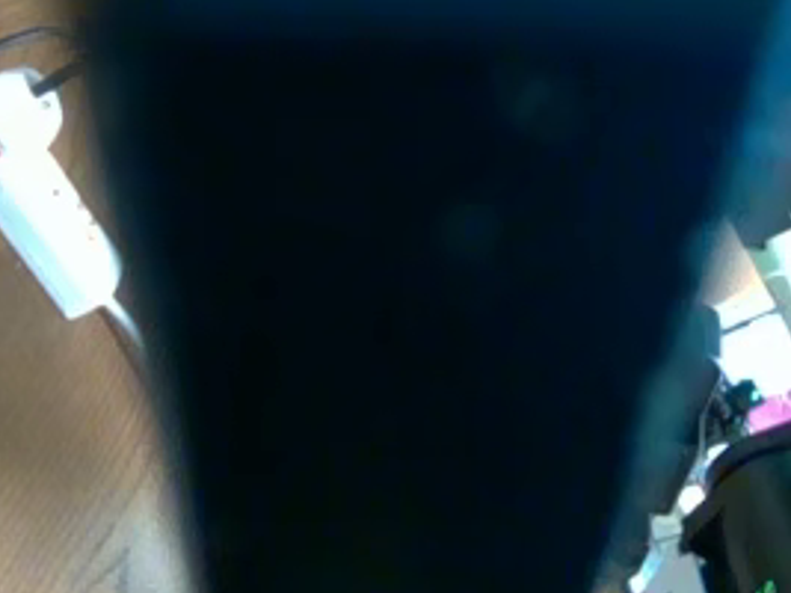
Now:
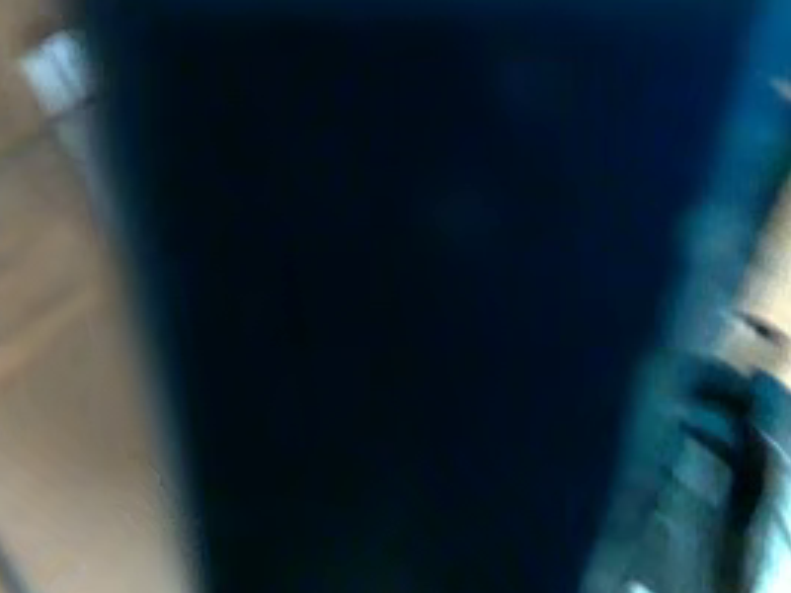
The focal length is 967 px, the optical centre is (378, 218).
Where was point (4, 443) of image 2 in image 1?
out of view
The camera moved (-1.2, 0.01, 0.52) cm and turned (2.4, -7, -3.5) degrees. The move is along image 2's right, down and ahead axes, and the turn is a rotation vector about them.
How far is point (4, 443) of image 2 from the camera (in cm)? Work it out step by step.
In image 1: out of view, so can't triangulate
Depth by eye ≈ 44.6 cm
